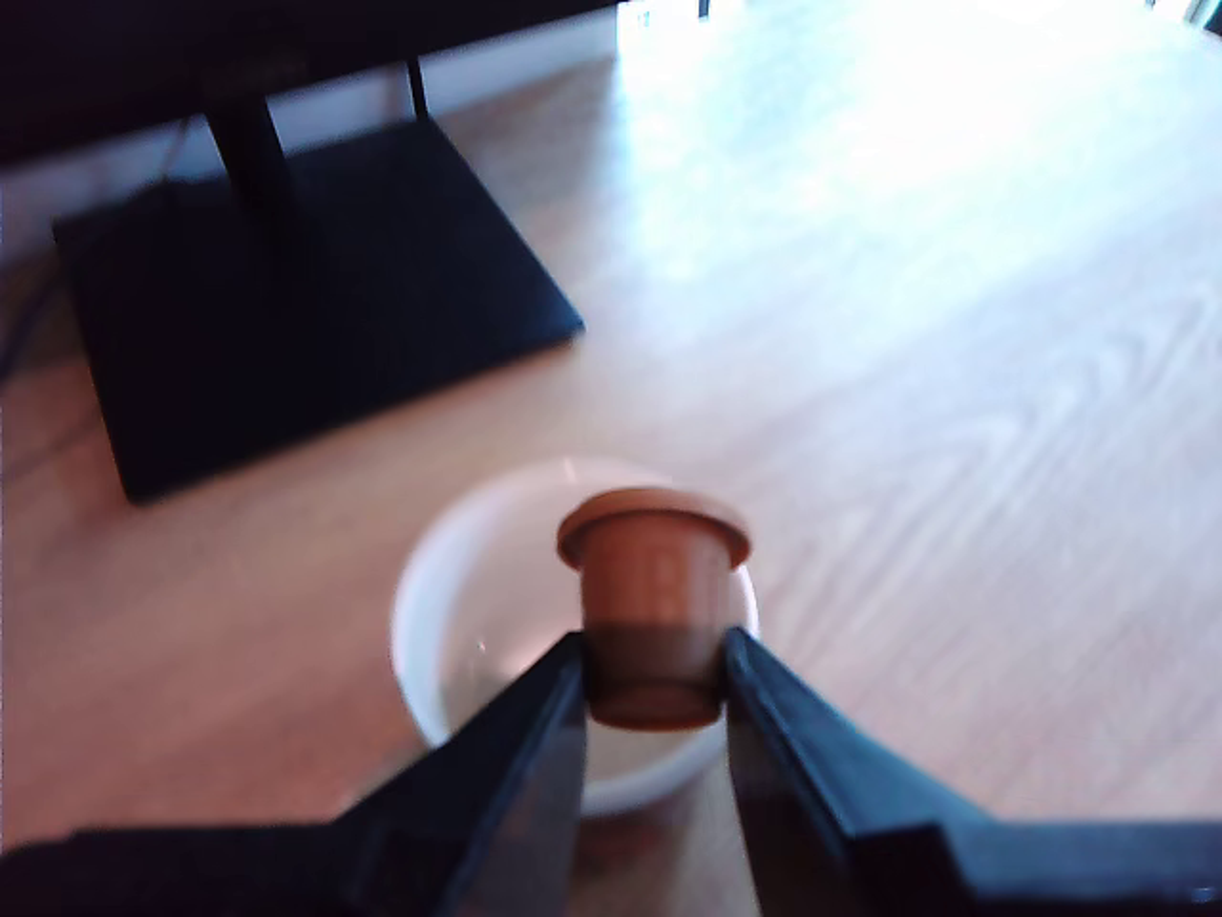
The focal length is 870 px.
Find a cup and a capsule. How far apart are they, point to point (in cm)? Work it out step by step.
Cup: pixel (445, 642), depth ≈ 21.2 cm
Capsule: pixel (652, 602), depth ≈ 11.8 cm
Difference in the image plane ≈ 5.2 cm
Depth difference = 21.2 − 11.8 = 9.4 cm
Distance = √(difference in the image plane² + depth difference²) = √(5.2² + 9.4²) = 10.7 cm
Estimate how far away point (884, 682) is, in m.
0.274
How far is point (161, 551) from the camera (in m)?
0.308
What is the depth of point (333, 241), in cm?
41.1
